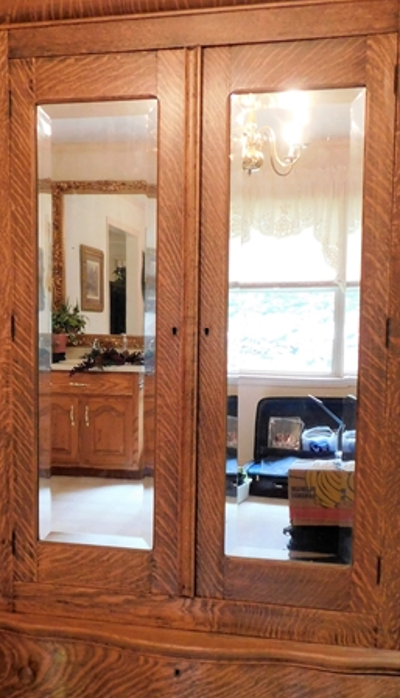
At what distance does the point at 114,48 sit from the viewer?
4.61 feet

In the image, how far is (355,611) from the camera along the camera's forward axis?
1.33 metres

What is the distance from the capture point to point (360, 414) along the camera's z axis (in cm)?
133

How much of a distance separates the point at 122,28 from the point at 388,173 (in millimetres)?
652

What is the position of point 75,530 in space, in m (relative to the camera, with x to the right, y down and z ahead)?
(-0.30, 0.44, 1.50)

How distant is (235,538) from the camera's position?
4.62ft

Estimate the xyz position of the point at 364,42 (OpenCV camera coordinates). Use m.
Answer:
(0.33, -0.61, 1.28)

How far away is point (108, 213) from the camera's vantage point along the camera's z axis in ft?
4.80

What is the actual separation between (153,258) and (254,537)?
0.67 m

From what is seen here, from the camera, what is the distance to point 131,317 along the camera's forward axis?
1451mm

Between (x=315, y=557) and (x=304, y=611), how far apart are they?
122 mm

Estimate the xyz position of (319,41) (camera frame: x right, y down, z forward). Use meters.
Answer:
(0.24, -0.62, 1.31)

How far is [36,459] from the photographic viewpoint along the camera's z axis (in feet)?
4.93

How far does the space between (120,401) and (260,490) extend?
1.26ft

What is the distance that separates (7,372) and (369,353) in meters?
0.83

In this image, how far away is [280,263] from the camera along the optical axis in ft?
4.58

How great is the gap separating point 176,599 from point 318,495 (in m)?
0.40

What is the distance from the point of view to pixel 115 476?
4.83 feet
